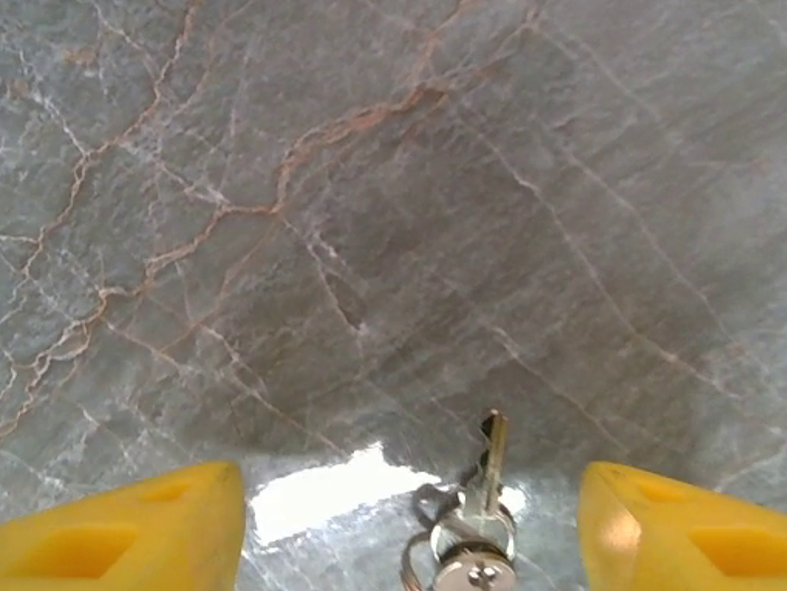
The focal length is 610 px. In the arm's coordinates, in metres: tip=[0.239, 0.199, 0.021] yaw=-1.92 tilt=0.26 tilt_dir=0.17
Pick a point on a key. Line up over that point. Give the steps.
Key: pixel (486, 500)
Where the gripper would land: (418, 461)
Error right in the image ≈ 0.011 m
Error up in the image ≈ -0.007 m
Image right, in the arm's axes = (cos(yaw), sin(yaw)) = (cos(-1.92), sin(-1.92)) = (-0.342, -0.940)
Image up, in the arm's axes = (-sin(yaw), cos(yaw)) = (0.940, -0.342)
Move = error right × image right + error up × image up = 0.011 × (-0.342, -0.940) + (-0.007) × (0.940, -0.342) = (-0.010, -0.008) m
Target = tip + move = (0.239, 0.199) + (-0.010, -0.008) = (0.229, 0.191) m
Distance to move = √((-0.010)² + (-0.008)²) = 0.013 m
Lined up already (within 0.02 m)? 0.013 < 0.02, so yes
